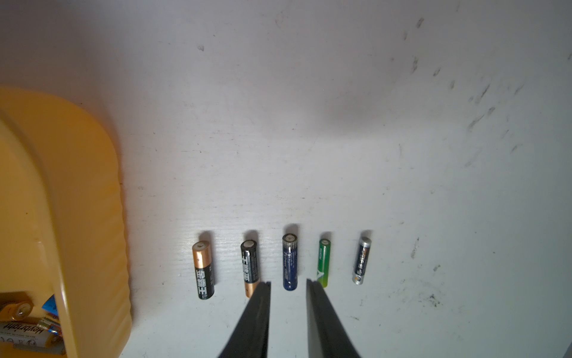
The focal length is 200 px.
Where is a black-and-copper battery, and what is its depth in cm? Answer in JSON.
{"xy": [201, 248], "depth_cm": 16.7}
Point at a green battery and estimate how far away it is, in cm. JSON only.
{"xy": [324, 242], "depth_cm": 17.4}
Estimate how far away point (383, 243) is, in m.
0.184
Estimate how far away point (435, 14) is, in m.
0.136
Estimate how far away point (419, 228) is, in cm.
18.1
